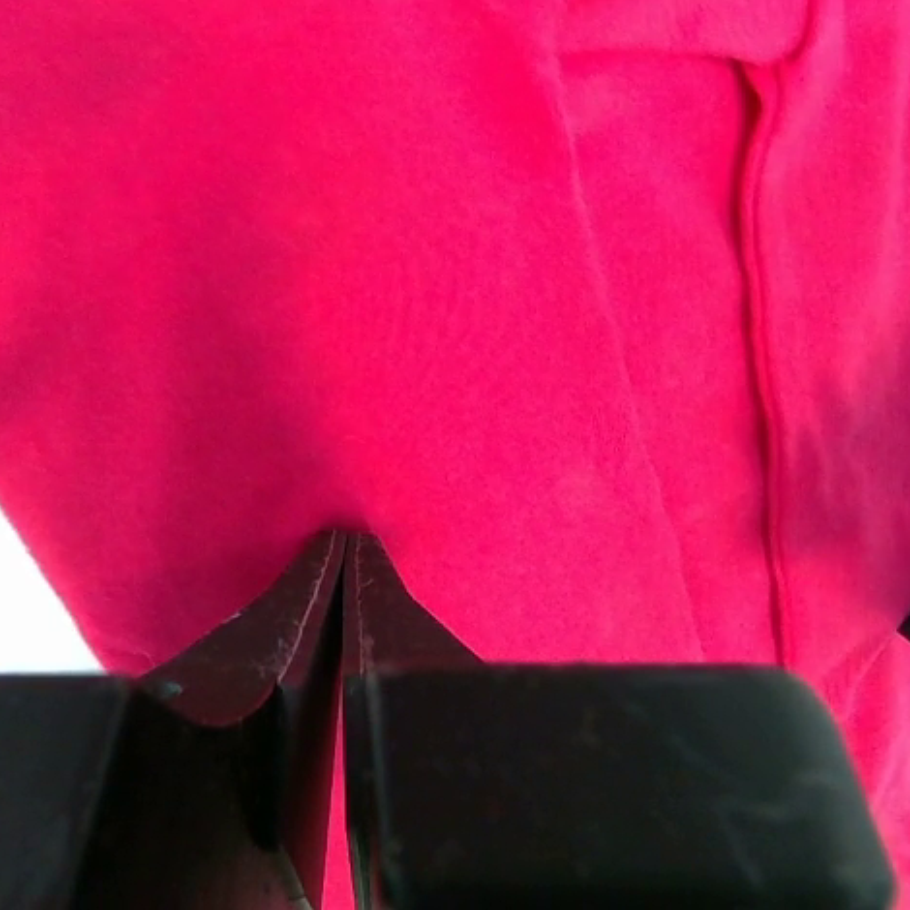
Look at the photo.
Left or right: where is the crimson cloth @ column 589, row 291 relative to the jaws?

My answer: right.

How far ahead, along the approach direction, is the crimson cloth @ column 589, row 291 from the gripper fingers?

0.036 m ahead.

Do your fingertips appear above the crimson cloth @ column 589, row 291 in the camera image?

No.

